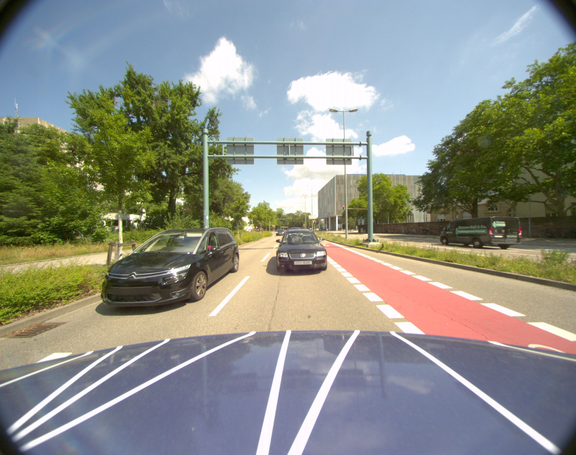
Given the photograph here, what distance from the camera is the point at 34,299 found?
3763 mm

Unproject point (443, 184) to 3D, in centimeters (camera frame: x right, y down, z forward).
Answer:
(2148, -622, 2808)

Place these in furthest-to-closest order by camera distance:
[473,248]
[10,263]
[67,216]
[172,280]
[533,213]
[533,213]
[473,248]
[67,216]
[10,263]
[172,280]

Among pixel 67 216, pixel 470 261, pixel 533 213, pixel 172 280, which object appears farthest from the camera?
pixel 533 213

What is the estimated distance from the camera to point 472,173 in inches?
906

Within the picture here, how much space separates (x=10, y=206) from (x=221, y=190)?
2477 centimetres

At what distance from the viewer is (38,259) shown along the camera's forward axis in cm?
927

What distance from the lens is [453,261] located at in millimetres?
7566

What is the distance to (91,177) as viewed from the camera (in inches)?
227

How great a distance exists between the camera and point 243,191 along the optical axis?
168 ft

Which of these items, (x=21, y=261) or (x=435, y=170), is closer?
(x=21, y=261)

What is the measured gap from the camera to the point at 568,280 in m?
4.54

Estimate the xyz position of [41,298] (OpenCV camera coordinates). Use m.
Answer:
(-4.68, 1.31, 3.83)

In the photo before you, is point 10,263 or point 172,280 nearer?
point 172,280

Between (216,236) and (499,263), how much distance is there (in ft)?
29.5

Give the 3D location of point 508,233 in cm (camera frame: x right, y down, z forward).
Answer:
(1392, 24, 1284)

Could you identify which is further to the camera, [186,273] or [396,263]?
[396,263]

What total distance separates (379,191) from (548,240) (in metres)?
31.6

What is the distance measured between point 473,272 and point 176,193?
2375 centimetres

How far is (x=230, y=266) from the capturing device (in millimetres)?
6661

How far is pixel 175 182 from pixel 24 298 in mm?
20033

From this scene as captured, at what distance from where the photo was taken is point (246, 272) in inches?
311

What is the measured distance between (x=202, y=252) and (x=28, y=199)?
14809 mm
